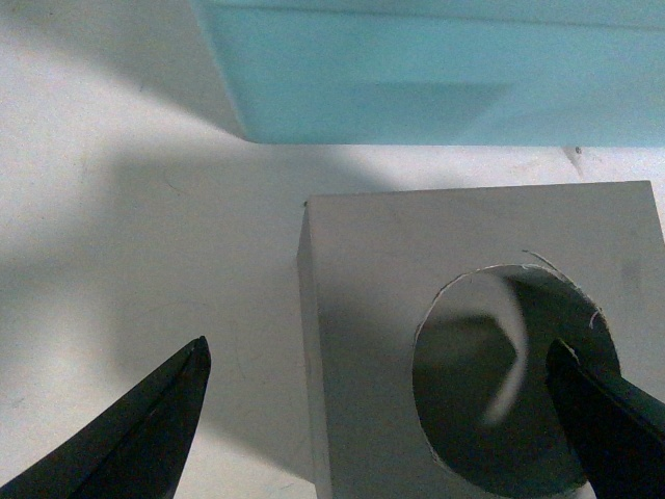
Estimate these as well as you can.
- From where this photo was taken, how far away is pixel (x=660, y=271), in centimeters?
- 10 cm.
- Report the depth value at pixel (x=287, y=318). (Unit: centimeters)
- 17 cm.
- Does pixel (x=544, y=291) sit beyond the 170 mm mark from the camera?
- No.
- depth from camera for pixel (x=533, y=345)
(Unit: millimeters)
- 105 mm.
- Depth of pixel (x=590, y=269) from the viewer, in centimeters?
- 10 cm.
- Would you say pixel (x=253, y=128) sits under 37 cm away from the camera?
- Yes.
